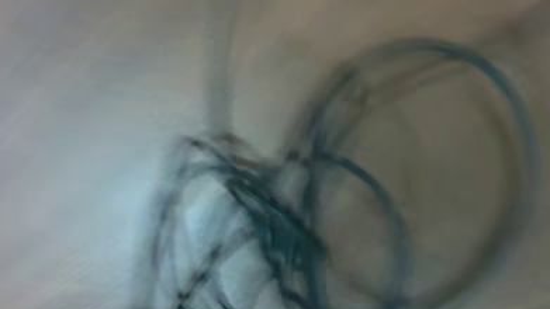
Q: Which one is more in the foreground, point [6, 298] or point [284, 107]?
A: point [284, 107]
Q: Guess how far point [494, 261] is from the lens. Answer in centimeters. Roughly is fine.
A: 20
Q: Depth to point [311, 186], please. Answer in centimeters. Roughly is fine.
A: 24
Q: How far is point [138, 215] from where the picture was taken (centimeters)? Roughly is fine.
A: 30
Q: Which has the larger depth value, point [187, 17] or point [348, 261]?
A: point [187, 17]
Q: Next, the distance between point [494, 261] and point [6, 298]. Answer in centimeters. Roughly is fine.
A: 36
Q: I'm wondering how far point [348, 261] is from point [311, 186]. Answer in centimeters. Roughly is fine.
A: 4
